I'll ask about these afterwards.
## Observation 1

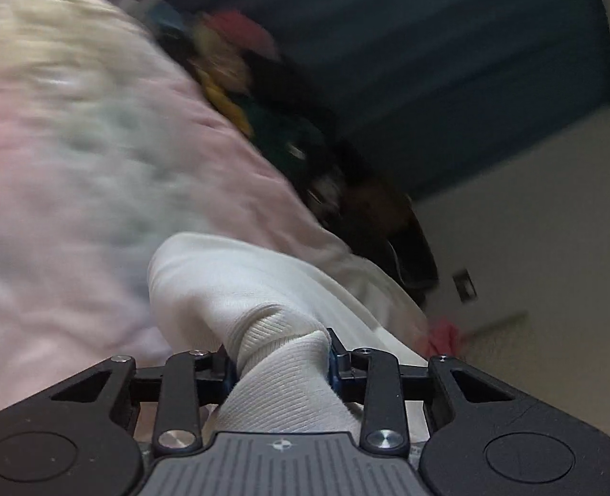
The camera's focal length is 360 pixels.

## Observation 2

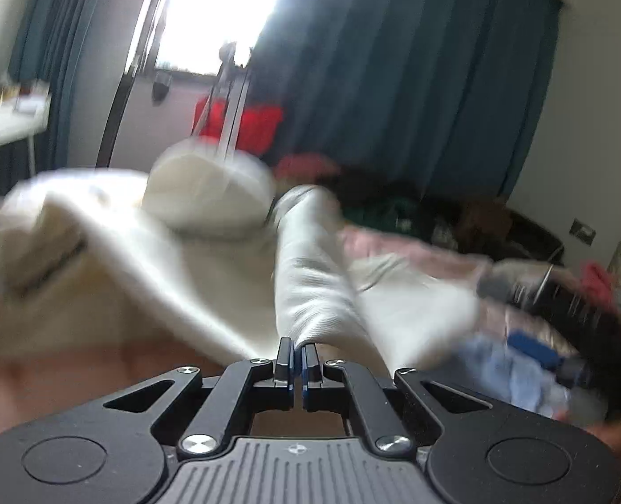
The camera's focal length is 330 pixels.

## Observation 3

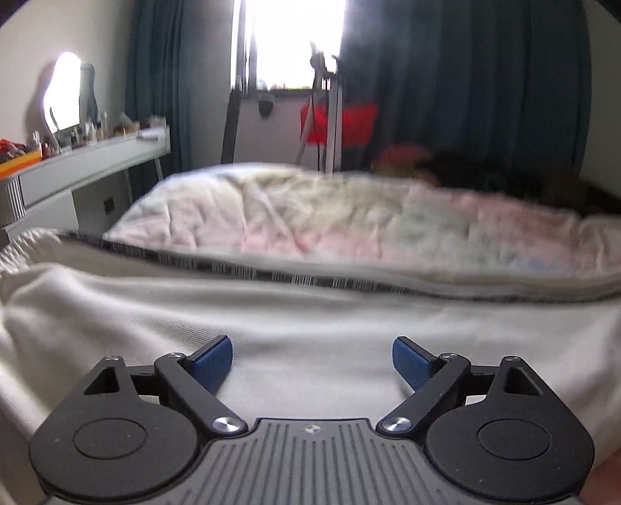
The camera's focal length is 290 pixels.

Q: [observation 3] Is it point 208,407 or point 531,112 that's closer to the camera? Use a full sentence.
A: Between point 208,407 and point 531,112, the one closer to the camera is point 208,407.
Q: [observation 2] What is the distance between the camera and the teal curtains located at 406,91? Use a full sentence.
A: The z-distance from the camera to the teal curtains located at 406,91 is 56.1 in.
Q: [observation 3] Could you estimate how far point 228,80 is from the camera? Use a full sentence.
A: The camera sees point 228,80 at a depth of 57.6 in.
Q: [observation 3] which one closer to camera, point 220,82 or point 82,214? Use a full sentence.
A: Point 220,82 and point 82,214 differ in depth, and the closer of them is point 82,214.
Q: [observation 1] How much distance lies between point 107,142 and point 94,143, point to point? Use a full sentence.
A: As the crow flies, point 107,142 to point 94,143 is 0.8 in.
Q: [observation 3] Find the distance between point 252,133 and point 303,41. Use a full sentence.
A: Measured point to point, point 252,133 and point 303,41 are 26.6 in apart.
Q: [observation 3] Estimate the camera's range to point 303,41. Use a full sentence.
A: The camera sees point 303,41 at a depth of 52.5 in.
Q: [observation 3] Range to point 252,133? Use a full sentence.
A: The image puts point 252,133 at a depth of 62.2 in.
